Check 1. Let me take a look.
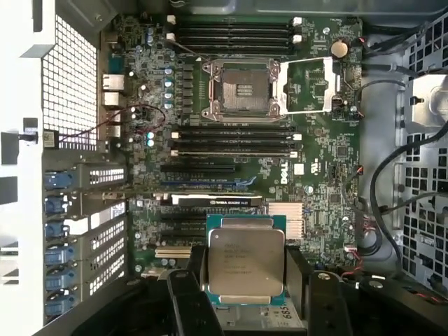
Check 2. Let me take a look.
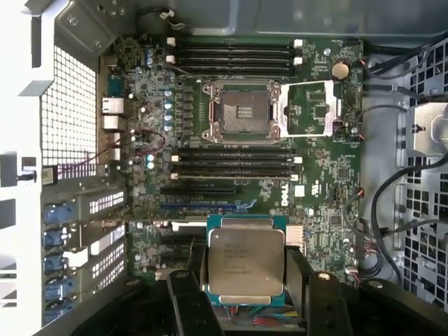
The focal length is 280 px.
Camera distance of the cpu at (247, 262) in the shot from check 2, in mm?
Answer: 155
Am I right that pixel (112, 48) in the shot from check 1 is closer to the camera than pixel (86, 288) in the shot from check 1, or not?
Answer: Nope.
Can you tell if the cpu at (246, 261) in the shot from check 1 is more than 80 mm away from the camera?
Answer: Yep.
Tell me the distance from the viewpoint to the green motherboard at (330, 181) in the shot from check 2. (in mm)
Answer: 342
